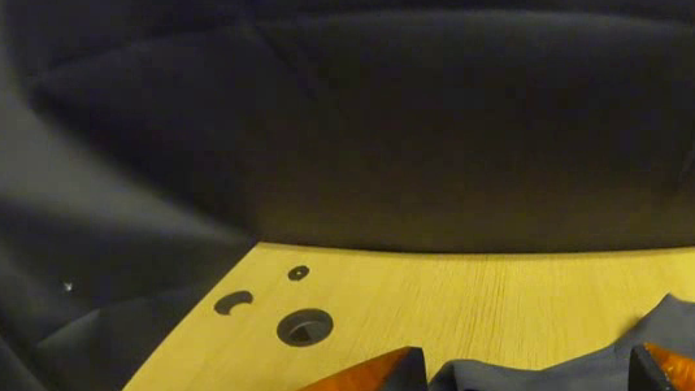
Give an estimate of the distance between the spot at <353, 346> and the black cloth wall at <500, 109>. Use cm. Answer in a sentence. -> The spot at <353, 346> and the black cloth wall at <500, 109> are 24.5 cm apart.
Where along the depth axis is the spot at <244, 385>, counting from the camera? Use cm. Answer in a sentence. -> Relative to the camera, the spot at <244, 385> sits at a depth of 31.4 cm.
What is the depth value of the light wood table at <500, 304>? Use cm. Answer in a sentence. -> The range from the camera to the light wood table at <500, 304> is 33.1 cm.
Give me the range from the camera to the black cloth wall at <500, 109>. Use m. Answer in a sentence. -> The range from the camera to the black cloth wall at <500, 109> is 0.264 m.
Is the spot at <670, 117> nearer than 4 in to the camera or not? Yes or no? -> No.
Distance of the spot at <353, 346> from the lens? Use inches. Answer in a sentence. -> Along the camera's viewing axis, the spot at <353, 346> is 13.2 in out.
